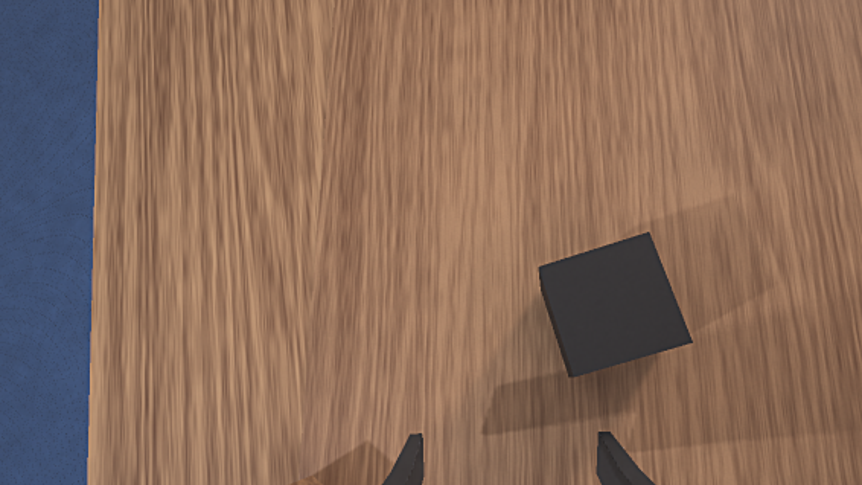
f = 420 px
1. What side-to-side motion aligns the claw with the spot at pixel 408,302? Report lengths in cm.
Left by 4.5 cm.
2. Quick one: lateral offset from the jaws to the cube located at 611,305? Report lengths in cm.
Right by 3.4 cm.
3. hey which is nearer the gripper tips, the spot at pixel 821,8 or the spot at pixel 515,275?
The spot at pixel 515,275.
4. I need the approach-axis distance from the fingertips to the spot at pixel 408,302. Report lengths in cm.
4.7 cm.
